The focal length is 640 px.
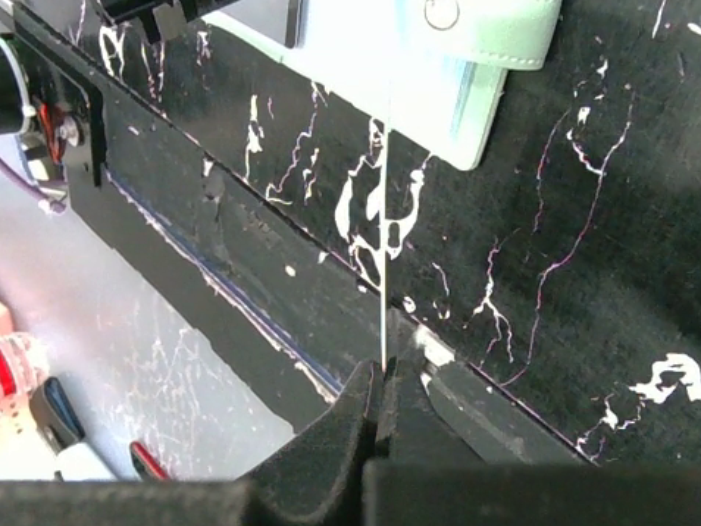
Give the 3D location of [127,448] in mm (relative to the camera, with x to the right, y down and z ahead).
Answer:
(-207, 174, 609)

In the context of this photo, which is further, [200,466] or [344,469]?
[200,466]

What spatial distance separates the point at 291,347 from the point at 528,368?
0.144 meters

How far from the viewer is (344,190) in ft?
0.866

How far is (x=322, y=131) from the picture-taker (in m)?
0.264

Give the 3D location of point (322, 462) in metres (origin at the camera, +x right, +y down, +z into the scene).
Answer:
(-0.004, 0.026, 0.083)

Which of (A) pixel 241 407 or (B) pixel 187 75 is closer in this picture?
(B) pixel 187 75

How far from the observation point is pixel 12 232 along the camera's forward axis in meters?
0.648

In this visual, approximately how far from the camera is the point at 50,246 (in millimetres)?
573

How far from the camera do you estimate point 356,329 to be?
287 millimetres

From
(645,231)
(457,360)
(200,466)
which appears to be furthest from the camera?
(200,466)

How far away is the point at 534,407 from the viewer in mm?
221

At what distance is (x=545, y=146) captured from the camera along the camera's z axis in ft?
0.621

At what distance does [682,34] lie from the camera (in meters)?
0.152

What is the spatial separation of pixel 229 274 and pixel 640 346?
23.2 centimetres

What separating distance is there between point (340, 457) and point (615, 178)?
129 millimetres

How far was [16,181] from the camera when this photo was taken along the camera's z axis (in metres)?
0.563

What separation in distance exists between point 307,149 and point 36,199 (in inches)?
14.63

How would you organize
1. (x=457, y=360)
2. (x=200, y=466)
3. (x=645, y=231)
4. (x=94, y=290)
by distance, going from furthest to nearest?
(x=94, y=290) → (x=200, y=466) → (x=457, y=360) → (x=645, y=231)

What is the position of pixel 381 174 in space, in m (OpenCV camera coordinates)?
(0.012, -0.034, 0.246)

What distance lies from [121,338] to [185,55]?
272 mm

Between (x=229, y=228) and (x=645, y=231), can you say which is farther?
(x=229, y=228)

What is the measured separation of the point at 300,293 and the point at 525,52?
17.4 centimetres
